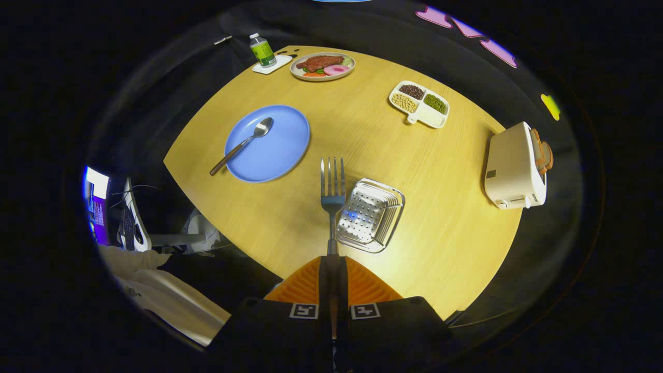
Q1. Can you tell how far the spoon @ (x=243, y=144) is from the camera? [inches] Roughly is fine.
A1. Approximately 13 in.

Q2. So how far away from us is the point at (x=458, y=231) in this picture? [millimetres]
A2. Approximately 292 mm.

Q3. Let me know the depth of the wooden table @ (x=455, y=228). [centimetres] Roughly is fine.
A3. Approximately 29 cm.

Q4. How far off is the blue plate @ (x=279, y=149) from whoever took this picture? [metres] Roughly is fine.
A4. Approximately 0.33 m.

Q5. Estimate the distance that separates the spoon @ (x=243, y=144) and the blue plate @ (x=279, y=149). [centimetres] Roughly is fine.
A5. Approximately 9 cm.

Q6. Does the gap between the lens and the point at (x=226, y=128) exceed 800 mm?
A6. Nope.

